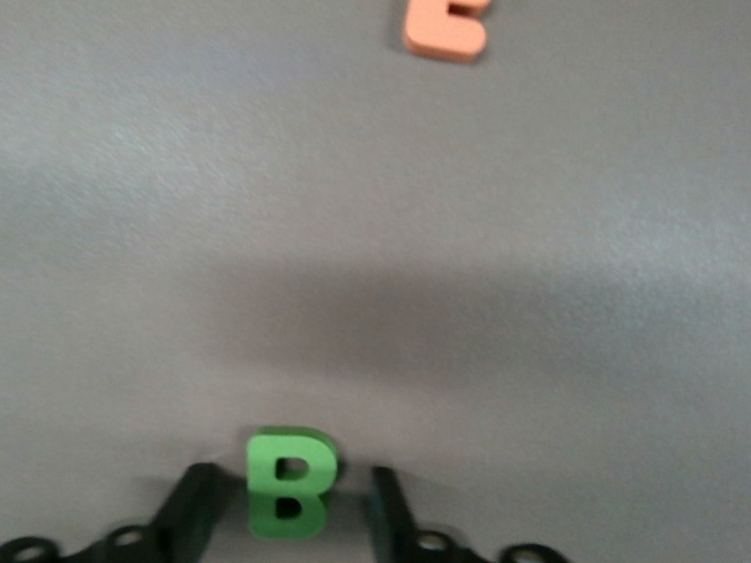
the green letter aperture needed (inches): 0.9
